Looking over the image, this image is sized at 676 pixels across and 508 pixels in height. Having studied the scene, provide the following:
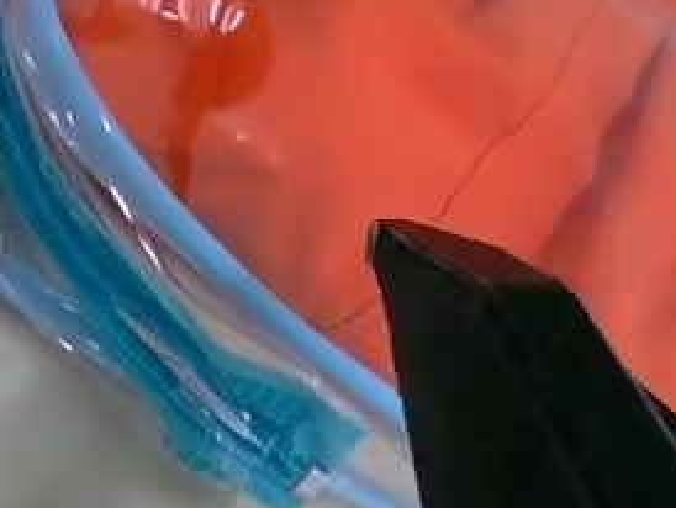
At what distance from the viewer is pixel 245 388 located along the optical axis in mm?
129

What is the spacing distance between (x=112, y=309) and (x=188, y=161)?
2.2cm

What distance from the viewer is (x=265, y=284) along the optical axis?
13.4 cm

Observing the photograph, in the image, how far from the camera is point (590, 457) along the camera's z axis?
0.069 meters

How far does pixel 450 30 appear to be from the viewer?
6.14 inches

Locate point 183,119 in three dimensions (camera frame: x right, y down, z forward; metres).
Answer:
(-0.021, -0.018, 0.131)

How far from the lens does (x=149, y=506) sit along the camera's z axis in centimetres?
12.8

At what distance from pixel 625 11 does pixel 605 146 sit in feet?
0.112

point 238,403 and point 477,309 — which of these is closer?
point 477,309

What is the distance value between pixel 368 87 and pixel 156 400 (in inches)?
2.10

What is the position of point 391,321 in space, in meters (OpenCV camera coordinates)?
(0.005, 0.007, 0.099)

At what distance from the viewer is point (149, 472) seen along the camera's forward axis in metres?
0.130

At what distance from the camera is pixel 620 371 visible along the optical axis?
0.245ft

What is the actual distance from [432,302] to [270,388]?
46 mm

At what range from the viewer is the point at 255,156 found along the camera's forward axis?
0.132 m

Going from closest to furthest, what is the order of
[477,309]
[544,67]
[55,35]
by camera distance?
[477,309]
[55,35]
[544,67]

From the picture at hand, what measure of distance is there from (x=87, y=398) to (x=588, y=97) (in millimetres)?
97

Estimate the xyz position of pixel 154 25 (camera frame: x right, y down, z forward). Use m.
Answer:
(-0.025, -0.032, 0.132)

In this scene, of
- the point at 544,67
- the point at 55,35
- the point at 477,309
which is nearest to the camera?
the point at 477,309

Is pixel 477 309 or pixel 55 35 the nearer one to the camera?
pixel 477 309

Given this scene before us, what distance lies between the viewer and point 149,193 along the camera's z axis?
122 mm

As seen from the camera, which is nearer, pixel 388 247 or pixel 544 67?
pixel 388 247

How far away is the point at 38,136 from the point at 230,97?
27mm
